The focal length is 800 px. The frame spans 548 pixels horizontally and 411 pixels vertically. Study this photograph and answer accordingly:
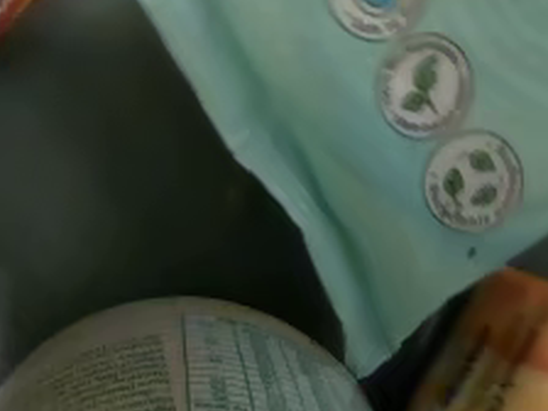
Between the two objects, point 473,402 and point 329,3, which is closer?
point 329,3

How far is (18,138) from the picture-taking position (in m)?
0.11

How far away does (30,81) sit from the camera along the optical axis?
113 millimetres

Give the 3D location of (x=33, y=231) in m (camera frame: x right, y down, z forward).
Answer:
(-0.037, 0.004, 0.118)

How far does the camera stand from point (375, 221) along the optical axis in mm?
116

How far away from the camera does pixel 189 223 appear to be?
0.411 ft

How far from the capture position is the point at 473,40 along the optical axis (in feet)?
0.37

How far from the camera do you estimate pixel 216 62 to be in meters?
0.11

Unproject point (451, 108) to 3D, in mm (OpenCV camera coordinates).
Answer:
(24, -13, 114)

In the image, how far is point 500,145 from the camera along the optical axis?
0.12 metres

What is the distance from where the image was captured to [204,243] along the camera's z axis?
0.416 feet

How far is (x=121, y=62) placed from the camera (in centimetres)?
11.6

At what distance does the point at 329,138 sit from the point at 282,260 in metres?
0.03

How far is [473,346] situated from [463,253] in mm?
20

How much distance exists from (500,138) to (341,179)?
23 millimetres

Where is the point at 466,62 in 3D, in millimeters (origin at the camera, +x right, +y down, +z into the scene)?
(26, -20, 113)

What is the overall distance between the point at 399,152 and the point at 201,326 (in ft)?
0.12

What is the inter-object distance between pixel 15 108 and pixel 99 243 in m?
0.02

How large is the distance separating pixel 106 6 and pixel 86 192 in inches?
1.10

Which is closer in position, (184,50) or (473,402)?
(184,50)
